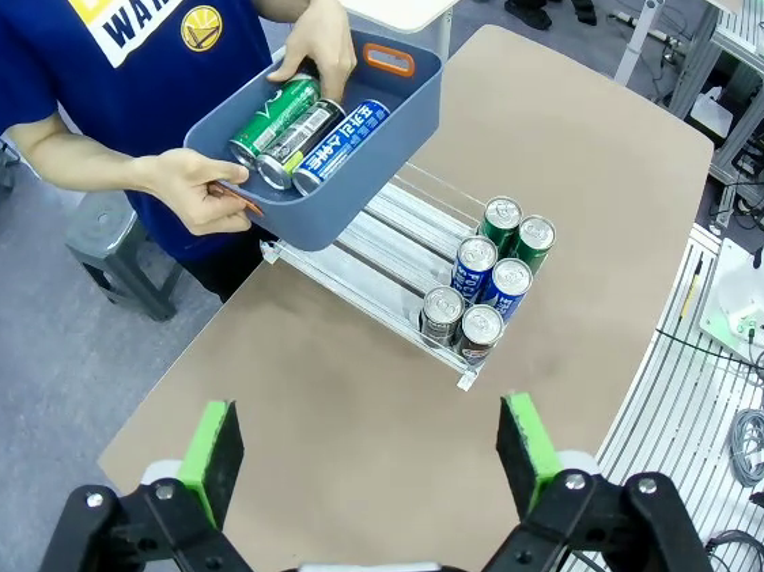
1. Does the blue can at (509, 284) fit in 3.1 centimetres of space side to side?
no
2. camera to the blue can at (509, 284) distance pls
59.2 centimetres
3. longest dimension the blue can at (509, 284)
7.0 centimetres
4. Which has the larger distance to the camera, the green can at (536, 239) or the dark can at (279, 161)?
the green can
